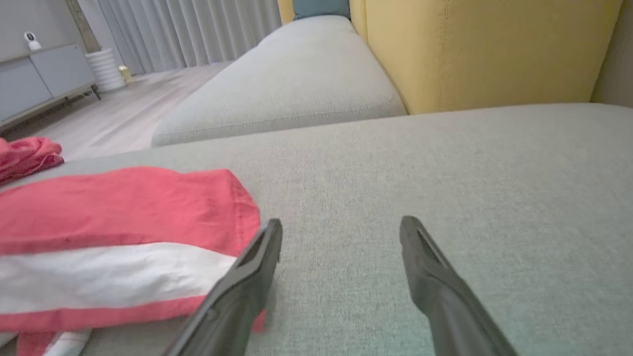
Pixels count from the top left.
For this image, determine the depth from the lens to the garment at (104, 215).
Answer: 0.186 m
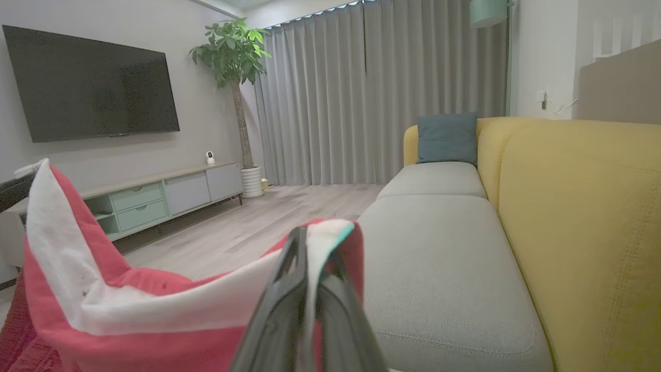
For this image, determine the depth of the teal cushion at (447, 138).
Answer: 2.610 m
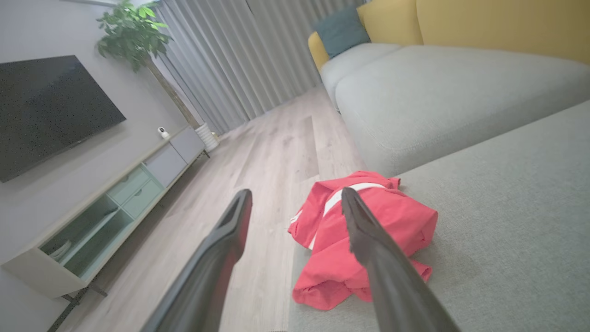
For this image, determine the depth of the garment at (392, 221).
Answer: 0.264 m
